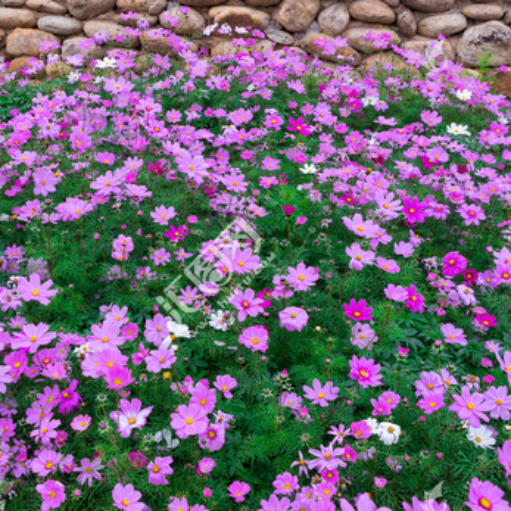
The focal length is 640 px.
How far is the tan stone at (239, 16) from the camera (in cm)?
192.7
